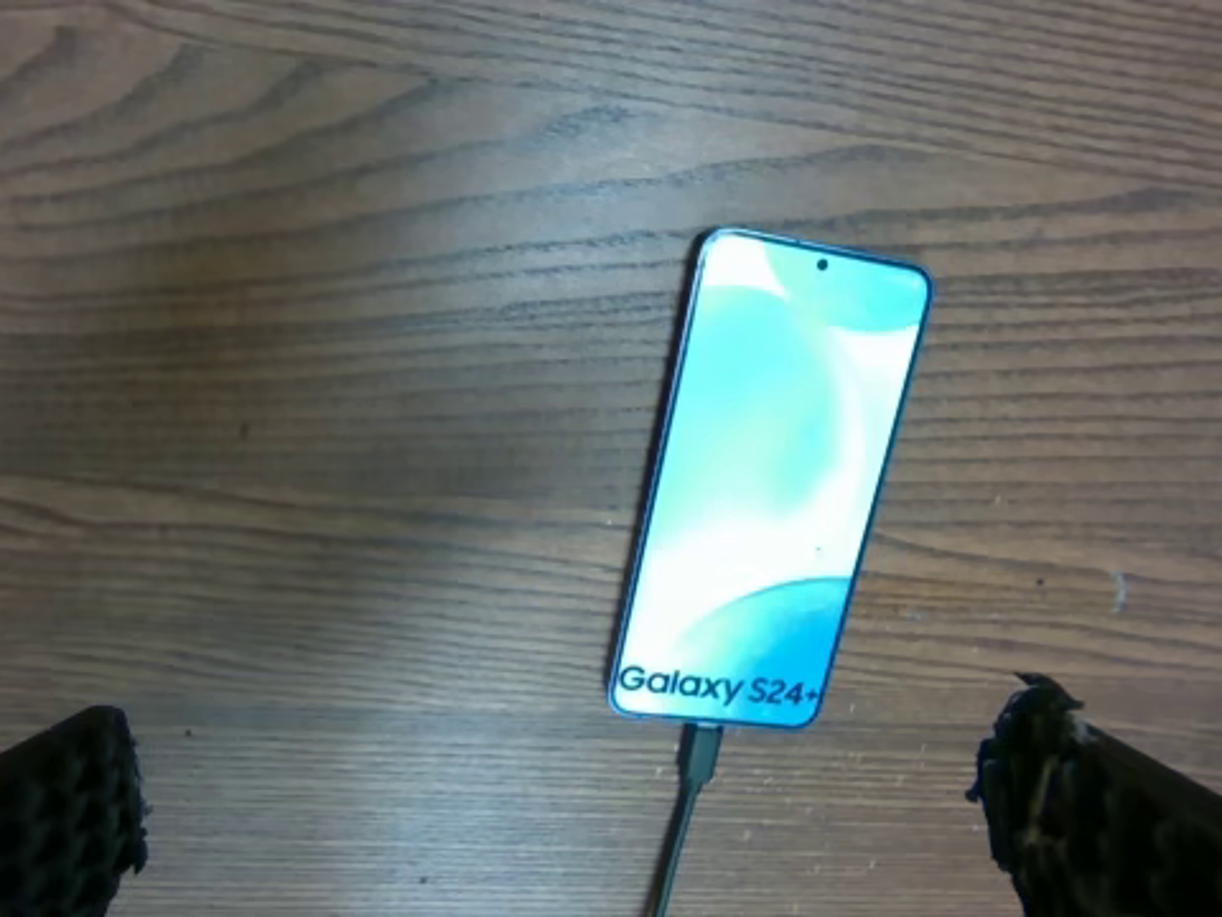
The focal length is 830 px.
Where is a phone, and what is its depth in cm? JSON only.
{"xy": [803, 322], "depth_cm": 24.8}
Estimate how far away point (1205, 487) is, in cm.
29.2
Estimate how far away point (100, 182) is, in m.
0.221
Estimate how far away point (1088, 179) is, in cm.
25.8
